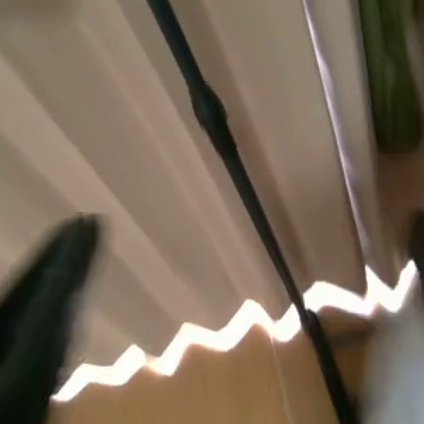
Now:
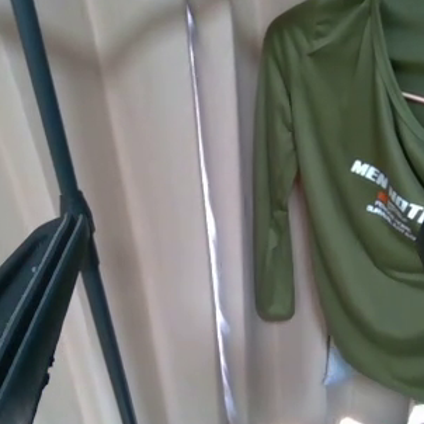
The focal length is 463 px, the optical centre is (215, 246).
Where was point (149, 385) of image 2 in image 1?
[284, 236]
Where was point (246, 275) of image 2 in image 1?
[364, 112]
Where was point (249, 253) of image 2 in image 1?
[364, 88]
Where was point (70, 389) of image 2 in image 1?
[217, 255]
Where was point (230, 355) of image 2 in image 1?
[358, 193]
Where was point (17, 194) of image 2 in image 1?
[129, 94]
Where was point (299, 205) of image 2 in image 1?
[412, 20]
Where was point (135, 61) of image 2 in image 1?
out of view
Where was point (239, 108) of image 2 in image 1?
out of view
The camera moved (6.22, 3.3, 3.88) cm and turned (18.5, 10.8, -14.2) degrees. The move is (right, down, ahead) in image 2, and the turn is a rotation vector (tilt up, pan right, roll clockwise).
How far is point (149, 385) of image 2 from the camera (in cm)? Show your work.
In image 1: (284, 236)
Lens distortion: small
Without the rotation = (284, 236) rotated by (-18.5, -10.8, 14.2) degrees = (179, 395)
Disparity in x = 179 - 149 = 30 px
Pixels from centre = 179 - 215 = -36 px
Depth = (focal length * move right - pixels from centre * move ahead) / disparity = (463 * 6.22 - (-36) * 3.88) / 30 = (2879.86 - (-139.68)) / 30 = 3019.54 / 30 = 100.7 cm
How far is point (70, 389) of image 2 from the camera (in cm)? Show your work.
In image 1: (217, 255)
Lens distortion: small
Without the rotation = (217, 255) rotated by (-18.5, -10.8, 14.2) degrees = (104, 400)
Disparity in x = 104 - 70 = 34 px
Pixels from centre = 104 - 215 = -111 px
Depth = (focal length * move right - pixels from centre * move ahead) / disparity = (463 * 6.22 - (-111) * 3.88) / 34 = (2879.86 - (-430.68)) / 34 = 3310.54 / 34 = 97.4 cm
